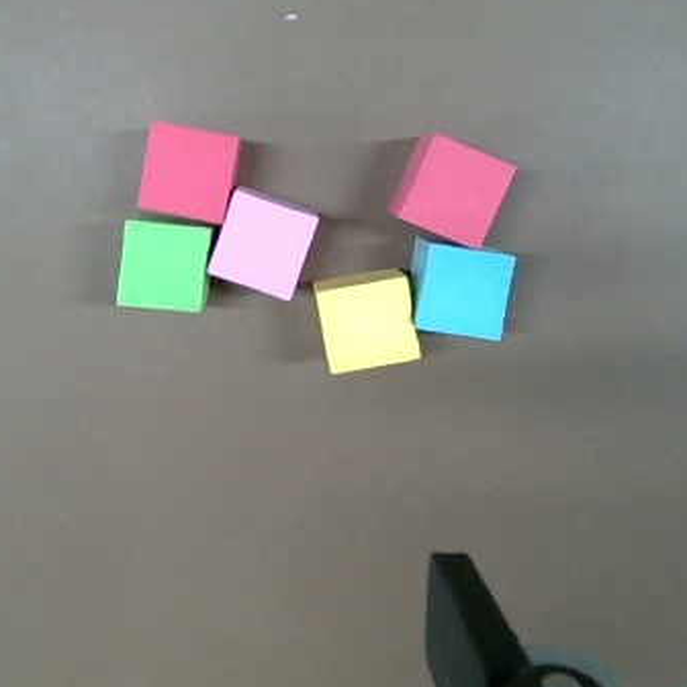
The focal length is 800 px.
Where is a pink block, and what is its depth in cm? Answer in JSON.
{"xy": [450, 193], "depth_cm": 52.8}
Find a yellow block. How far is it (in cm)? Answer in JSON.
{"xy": [364, 309], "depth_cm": 54.3}
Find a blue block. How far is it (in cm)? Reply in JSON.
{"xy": [465, 285], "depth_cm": 53.6}
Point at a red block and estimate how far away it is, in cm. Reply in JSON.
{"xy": [191, 162], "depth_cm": 53.5}
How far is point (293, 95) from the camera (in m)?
0.581
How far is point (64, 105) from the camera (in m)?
0.590
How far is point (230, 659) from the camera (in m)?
0.652
